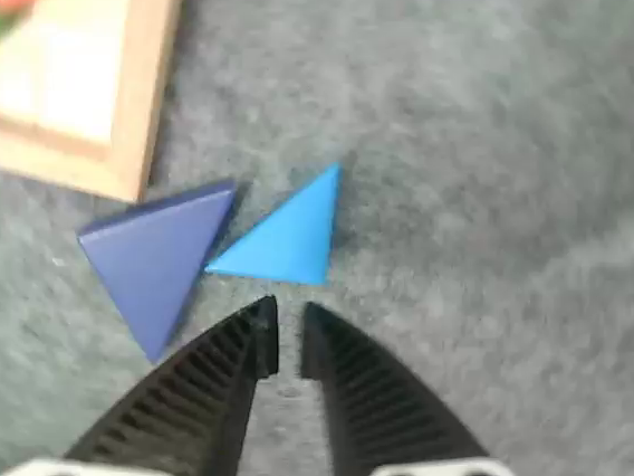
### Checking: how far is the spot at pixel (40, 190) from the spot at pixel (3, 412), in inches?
roughly 3.6 inches

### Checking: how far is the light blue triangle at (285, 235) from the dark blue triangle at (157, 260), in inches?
roughly 1.5 inches

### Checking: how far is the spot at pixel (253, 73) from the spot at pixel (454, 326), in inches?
roughly 3.9 inches

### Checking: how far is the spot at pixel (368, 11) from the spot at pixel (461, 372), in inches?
roughly 4.6 inches

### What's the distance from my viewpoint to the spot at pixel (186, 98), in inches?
roughly 5.2 inches

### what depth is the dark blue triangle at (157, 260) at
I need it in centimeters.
roughly 14.3 centimeters

